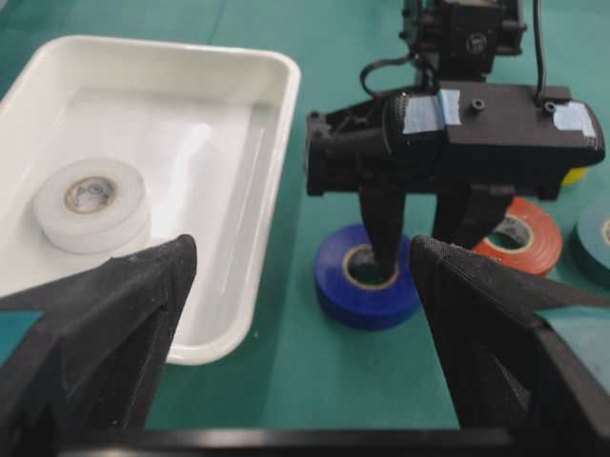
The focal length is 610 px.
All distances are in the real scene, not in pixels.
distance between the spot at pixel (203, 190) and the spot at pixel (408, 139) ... 229 mm
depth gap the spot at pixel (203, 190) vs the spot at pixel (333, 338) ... 80 mm
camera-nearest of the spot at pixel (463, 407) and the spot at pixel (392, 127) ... The spot at pixel (463, 407)
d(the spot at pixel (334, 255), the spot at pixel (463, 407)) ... 277 mm
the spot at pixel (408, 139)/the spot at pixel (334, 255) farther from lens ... The spot at pixel (334, 255)
